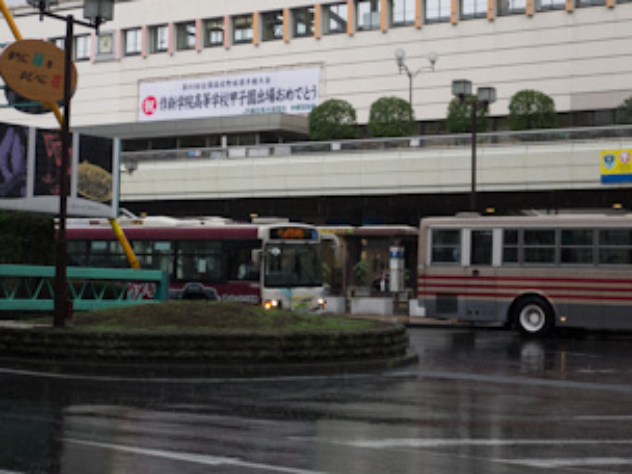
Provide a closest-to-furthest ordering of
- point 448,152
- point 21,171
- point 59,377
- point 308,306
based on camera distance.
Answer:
point 59,377
point 21,171
point 308,306
point 448,152

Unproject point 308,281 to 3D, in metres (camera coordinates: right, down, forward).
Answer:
(-0.25, 1.39, 38.27)

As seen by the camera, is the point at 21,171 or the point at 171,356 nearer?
the point at 171,356

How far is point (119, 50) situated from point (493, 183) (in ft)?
103

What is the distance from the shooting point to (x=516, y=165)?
56728 millimetres

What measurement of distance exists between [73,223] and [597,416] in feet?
85.1

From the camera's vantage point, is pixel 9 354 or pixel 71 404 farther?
pixel 9 354

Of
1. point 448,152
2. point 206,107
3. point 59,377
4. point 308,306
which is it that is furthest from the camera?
point 206,107

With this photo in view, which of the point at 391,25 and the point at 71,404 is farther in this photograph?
the point at 391,25

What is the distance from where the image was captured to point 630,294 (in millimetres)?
31362

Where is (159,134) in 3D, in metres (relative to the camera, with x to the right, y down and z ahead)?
(-9.79, -6.41, 74.91)

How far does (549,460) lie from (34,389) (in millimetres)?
8994

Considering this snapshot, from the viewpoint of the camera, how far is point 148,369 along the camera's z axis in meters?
21.6

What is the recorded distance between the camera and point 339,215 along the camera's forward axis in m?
67.4

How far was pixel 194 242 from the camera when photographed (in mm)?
39288

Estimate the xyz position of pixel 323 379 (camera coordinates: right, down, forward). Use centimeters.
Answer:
(11, 250, 2166)

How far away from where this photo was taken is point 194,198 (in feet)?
218

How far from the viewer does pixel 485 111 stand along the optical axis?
60374 mm

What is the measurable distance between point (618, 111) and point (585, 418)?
42867 millimetres

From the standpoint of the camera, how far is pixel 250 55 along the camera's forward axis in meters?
72.6

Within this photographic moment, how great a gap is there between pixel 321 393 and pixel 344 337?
3.69m

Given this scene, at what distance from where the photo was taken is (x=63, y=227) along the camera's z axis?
23.1m

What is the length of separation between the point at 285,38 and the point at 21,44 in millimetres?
42332
